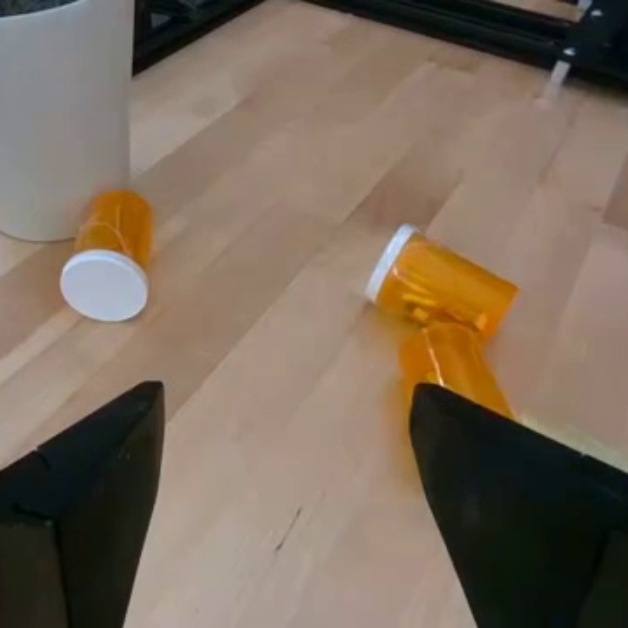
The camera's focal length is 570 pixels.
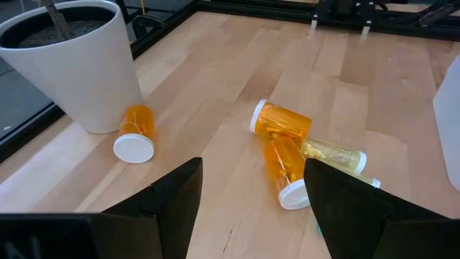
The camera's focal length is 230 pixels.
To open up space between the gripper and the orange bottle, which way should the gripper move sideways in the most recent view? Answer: right
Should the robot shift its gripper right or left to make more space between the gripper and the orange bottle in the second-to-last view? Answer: right
